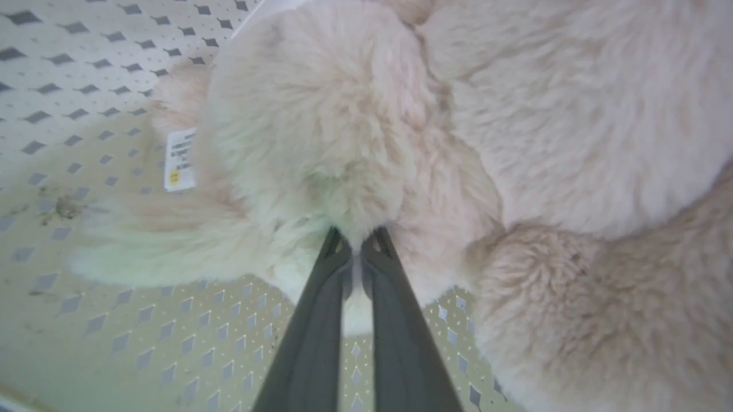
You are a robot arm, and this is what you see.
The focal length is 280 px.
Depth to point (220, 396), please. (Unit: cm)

About 14.1 cm

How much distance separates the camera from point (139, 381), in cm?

About 11.9 cm

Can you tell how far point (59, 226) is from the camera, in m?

About 0.115 m

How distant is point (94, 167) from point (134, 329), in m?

About 0.079 m

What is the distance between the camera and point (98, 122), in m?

About 0.123 m

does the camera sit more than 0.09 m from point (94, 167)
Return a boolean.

True

